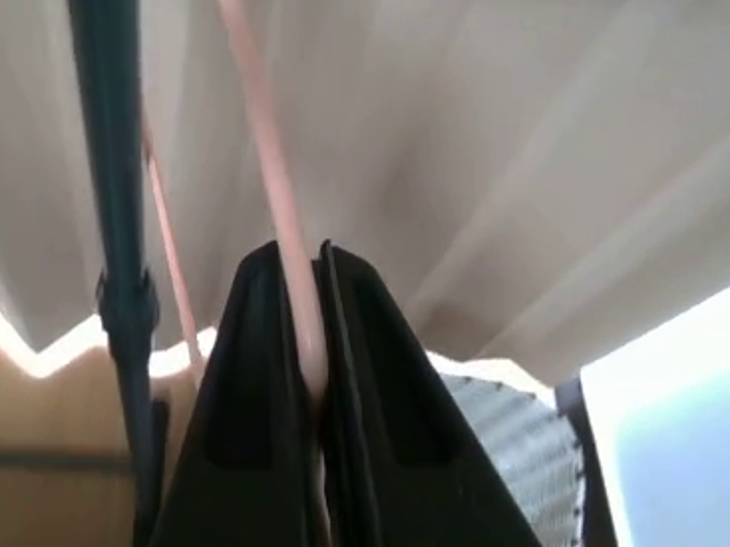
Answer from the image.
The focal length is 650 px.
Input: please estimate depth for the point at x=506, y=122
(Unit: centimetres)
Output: 71.5
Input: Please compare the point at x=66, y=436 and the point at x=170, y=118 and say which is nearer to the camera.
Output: point at x=170, y=118
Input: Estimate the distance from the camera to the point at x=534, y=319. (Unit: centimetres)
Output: 113.5
